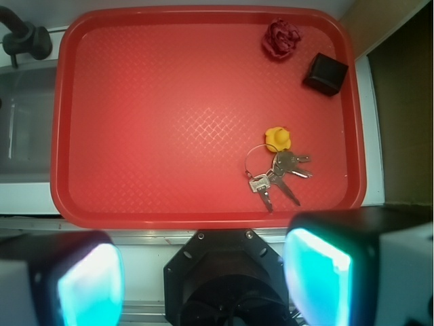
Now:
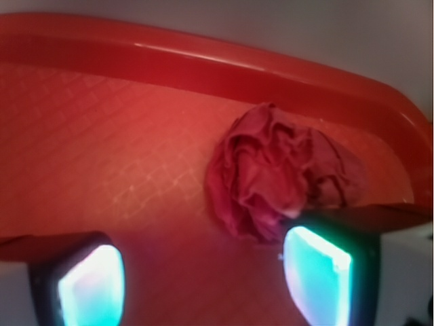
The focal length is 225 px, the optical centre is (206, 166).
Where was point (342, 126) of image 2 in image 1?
[302, 26]
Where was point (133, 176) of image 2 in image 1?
[241, 50]
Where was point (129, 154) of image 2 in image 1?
[238, 44]
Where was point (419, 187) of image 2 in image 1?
[335, 41]
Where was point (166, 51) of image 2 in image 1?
[245, 11]
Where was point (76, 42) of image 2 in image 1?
[217, 13]
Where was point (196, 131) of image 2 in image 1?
[256, 35]
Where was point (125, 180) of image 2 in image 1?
[239, 51]
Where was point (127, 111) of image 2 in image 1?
[234, 32]
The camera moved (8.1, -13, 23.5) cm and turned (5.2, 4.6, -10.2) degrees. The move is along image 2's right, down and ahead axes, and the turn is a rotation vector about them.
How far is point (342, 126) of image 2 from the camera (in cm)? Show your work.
Match in image 1: (302, 26)
Lens distortion: too large to triangulate
Depth by eye ~ 10.9 cm
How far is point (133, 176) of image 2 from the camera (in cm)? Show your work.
Match in image 1: (241, 50)
Lens distortion: small
With the camera's turn undone = (241, 50) rotated by (-5.2, -4.6, 10.2) degrees = (239, 82)
Disparity in x = 239 - 133 = 106 px
Pixels from centre = 239 - 206 = 33 px
Depth = (focal length * move right - pixels from centre * move ahead) / disparity = (225 * 8.1 - 33 * 23.5) / 106 = (1822.5 - 775.5) / 106 = 1047 / 106 = 9.9 cm
